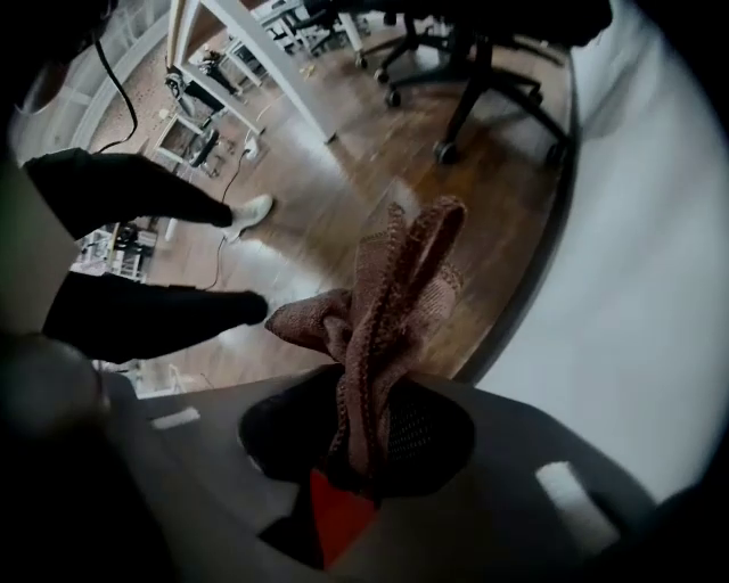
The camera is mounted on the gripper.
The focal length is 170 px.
Prompt: What's the camera depth reading for the spot at [345, 243]? (Unit: cm) Answer in JSON.
Response: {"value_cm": 48.2}

Prompt: Distance of the spot at [352, 256] from the lens? (Unit: cm) Answer in JSON.
Response: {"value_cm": 46.9}

Prompt: Give me the range from the camera to the spot at [303, 210]. (Unit: cm) Answer in JSON.
Response: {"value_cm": 53.5}

